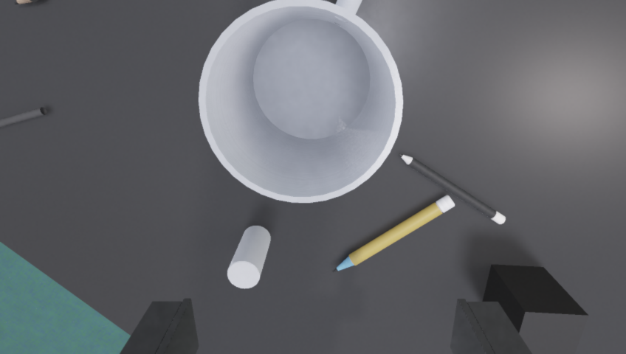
Operator: Depth reading at the mug seen at column 300, row 99? Roughly is fine.
Robot: 27 centimetres or so.
Operator: Depth of the cylinder seen at column 249, row 257 from the viewer? Roughly is fine.
Robot: About 26 centimetres.
Operator: Give the depth of the block seen at column 537, row 307 relative to the camera. Roughly is fine.
Robot: Approximately 26 centimetres.
Operator: Along the viewing direction, how far away is the spot at pixel column 438, row 40? Roughly is fine.
Robot: About 25 centimetres.
Operator: I want to know how far the pen seen at column 397, row 232 is from the camera. Roughly is fine.
Robot: Somewhere near 29 centimetres.
